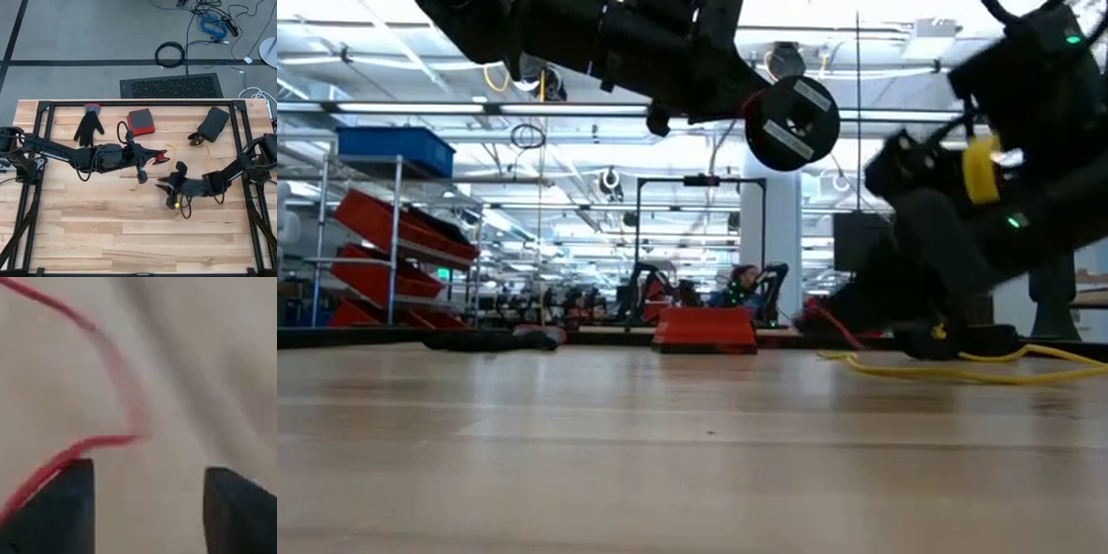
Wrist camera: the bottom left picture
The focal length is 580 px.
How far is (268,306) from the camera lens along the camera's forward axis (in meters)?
0.198

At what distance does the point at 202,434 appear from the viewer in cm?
16.3

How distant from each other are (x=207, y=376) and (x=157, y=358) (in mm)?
17

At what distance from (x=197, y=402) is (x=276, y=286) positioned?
2.48 inches

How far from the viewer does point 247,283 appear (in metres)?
0.208

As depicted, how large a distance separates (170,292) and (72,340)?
0.041 m

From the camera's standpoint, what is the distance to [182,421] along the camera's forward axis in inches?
6.52

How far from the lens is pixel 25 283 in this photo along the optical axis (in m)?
0.210

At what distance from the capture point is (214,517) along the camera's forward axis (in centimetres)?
9.7

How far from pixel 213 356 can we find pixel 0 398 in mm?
66

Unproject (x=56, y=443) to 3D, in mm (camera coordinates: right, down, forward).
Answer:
(-23, 8, 161)

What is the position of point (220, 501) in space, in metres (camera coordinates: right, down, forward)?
(0.013, 0.013, 0.094)

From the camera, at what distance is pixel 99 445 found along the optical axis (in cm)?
16.0

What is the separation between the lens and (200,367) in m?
0.180

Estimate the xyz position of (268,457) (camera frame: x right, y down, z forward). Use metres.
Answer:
(0.034, 0.011, 0.157)

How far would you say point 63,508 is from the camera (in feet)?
0.272

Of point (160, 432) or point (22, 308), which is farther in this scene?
point (22, 308)

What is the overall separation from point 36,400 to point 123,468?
1.41 inches

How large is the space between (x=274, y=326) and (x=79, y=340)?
6.3 cm
